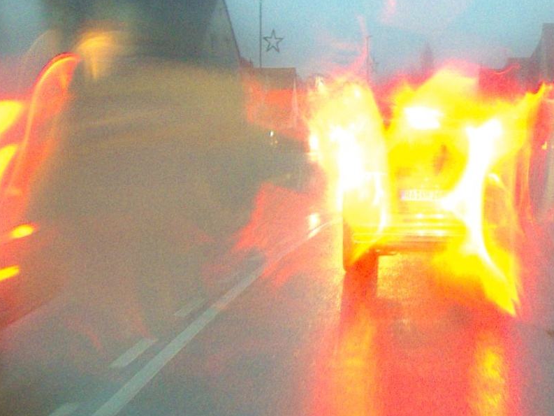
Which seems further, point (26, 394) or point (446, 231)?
point (446, 231)

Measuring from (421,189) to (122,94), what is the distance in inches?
1568

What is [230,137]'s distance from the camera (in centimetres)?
3210

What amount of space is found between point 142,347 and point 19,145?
77.1 inches

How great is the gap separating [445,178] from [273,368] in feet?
14.5

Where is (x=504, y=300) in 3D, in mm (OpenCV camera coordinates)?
(2135, 827, 10521)

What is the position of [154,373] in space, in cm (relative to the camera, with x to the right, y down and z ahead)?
(-76, 98, 728)

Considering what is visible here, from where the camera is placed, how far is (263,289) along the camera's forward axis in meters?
10.8

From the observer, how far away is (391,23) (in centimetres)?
1122

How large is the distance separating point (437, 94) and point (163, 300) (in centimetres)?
332

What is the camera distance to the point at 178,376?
722 centimetres

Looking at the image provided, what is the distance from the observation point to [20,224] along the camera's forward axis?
655 cm

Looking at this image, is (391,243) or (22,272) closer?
(22,272)

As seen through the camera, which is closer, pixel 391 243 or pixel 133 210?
pixel 391 243

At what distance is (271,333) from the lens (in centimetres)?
869

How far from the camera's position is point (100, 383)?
720cm

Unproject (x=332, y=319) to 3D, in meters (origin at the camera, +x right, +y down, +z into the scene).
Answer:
(0.45, 0.85, 9.11)

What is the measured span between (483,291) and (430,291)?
0.52 metres

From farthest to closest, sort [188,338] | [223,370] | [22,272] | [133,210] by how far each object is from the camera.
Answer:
[133,210] > [188,338] > [223,370] > [22,272]

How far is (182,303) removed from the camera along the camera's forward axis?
33.0 ft

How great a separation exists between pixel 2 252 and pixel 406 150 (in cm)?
569

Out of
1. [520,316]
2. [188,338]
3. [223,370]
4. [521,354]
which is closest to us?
[223,370]

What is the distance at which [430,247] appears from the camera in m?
11.2
